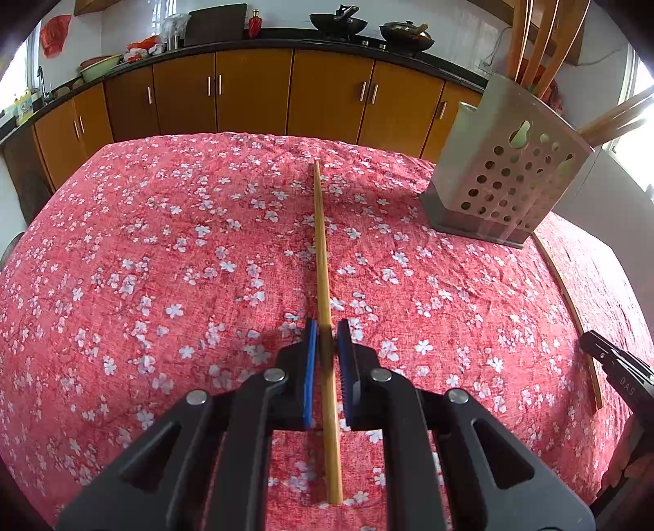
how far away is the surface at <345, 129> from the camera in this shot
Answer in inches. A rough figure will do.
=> Its depth is about 46 inches.
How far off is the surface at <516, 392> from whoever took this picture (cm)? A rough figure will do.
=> The camera is 12 centimeters from the surface at <516, 392>.
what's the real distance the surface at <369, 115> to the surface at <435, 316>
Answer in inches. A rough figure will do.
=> About 50 inches.
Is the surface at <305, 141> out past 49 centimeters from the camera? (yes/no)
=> no
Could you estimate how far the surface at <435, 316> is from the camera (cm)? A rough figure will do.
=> Looks like 15 centimeters.
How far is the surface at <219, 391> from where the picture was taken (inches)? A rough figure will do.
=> 4 inches from the camera.
